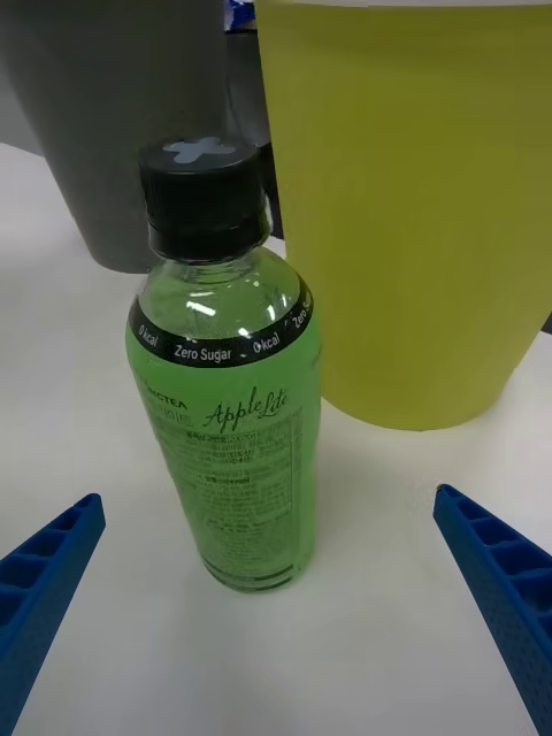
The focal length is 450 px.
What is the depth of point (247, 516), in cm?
17.3
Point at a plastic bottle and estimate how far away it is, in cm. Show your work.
Position in the image: (225, 414)
Edges: (130, 366), (319, 362)
Size in pixels = sqrt((319 - 130)**2 + (366 - 362)**2) = 189 px
Real size ~ 5.7 cm
Depth = focal length * real size / size in pixels = 450 * 5.7 / 189 = 13.6 cm
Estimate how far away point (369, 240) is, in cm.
20.8
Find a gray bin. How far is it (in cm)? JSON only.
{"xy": [104, 127], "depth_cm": 35.2}
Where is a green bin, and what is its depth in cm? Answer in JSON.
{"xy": [415, 208], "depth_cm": 18.7}
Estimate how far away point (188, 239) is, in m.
0.11
